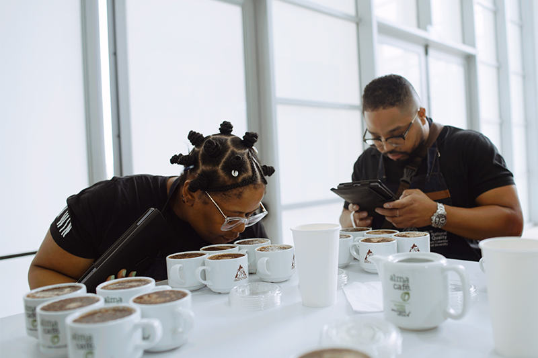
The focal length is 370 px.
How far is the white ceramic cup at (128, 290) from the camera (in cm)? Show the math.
Opposite edges: (102, 296), (168, 285)
Actual span ≈ 14.6 cm
Span in the image = √((168 - 102)² + (296 - 285)²) = 67 px
Depth = focal length × actual span / span in the image = 370 × 14.6 / 67 = 80.6 cm
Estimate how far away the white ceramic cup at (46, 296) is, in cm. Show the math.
Opposite edges: (27, 334), (81, 284)
Actual span ≈ 15.5 cm
Span in the image = √((81 - 27)² + (334 - 284)²) = 74 px
Depth = focal length × actual span / span in the image = 370 × 15.5 / 74 = 77.5 cm
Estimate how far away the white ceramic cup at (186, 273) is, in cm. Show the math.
Opposite edges: (166, 265), (203, 265)
Actual span ≈ 11.1 cm
Span in the image = 203 - 166 = 37 px
Depth = focal length × actual span / span in the image = 370 × 11.1 / 37 = 111.0 cm
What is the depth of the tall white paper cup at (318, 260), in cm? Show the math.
Opposite edges: (315, 223), (315, 307)
Actual span ≈ 19.7 cm
Span in the image = 307 - 223 = 84 px
Depth = focal length × actual span / span in the image = 370 × 19.7 / 84 = 86.8 cm
